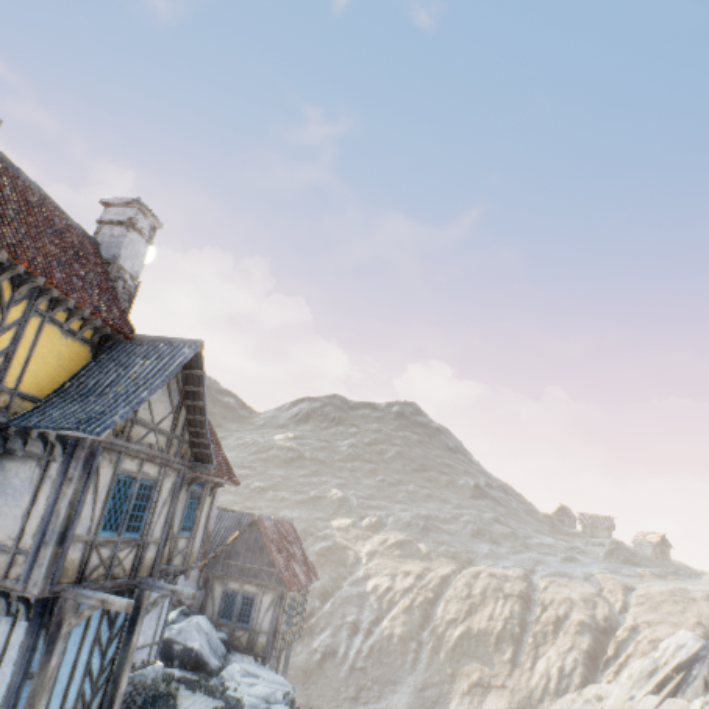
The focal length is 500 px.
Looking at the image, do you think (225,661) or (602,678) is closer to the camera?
(225,661)

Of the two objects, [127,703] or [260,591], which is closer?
[127,703]

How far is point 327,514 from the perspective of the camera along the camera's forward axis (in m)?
79.9

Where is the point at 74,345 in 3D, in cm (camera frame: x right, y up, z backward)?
(-680, 20, -1203)

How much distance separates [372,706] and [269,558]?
25201 millimetres

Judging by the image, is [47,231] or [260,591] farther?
[260,591]

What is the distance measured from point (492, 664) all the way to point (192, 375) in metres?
45.6

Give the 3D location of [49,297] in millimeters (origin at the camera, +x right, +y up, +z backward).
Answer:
(-6661, 1239, -10806)

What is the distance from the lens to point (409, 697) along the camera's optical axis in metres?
41.7

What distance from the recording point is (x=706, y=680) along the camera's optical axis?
31.6 m

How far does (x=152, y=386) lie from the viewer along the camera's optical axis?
11.6 meters

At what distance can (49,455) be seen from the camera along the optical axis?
34.0 ft

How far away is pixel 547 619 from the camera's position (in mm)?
50800

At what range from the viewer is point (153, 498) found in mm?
12656

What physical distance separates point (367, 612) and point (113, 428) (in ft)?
159

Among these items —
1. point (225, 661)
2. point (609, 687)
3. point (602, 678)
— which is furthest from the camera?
point (602, 678)

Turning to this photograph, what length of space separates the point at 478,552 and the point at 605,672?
29397 mm

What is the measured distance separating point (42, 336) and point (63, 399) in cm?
147

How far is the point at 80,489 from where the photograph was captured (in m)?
10.3

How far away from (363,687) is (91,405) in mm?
41822

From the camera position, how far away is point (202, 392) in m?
13.5

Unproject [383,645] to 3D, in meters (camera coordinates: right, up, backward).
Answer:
(2.66, -27.20, -47.11)

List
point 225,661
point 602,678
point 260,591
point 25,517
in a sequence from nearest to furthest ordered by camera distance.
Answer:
point 25,517, point 225,661, point 260,591, point 602,678
